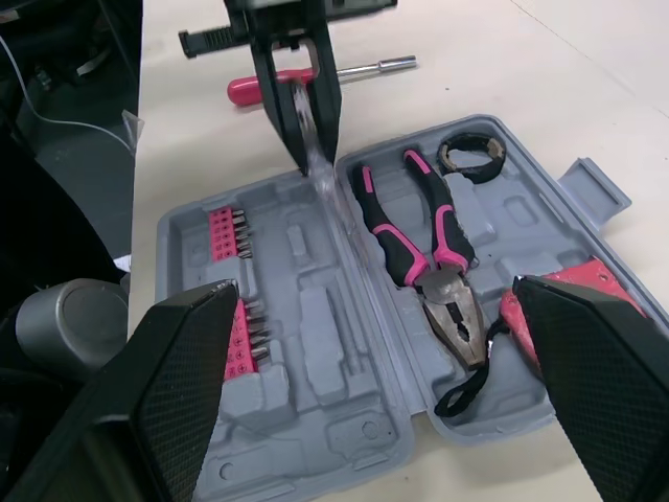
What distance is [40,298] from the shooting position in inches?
13.14

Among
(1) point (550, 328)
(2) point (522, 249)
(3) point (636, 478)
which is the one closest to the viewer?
(3) point (636, 478)

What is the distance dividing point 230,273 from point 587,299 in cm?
20.4

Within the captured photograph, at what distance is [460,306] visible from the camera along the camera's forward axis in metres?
0.210

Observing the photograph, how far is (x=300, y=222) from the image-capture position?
0.279m

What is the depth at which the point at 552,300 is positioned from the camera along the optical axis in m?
0.086

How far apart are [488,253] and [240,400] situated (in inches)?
6.19

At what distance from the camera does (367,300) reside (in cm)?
22.0

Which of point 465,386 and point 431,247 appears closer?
point 465,386

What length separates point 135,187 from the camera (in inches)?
14.22

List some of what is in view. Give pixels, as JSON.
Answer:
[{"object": "small black ring", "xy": [470, 154]}]

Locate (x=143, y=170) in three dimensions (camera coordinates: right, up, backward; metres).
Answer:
(-0.174, 0.079, -0.375)

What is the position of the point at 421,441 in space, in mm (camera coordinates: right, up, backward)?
(42, -89, -199)

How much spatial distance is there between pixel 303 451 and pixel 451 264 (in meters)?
0.122

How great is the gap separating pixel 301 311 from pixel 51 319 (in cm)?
22.3

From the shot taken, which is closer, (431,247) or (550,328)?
(550,328)

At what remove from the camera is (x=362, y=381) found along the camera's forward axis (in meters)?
0.205

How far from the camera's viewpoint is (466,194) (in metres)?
0.254
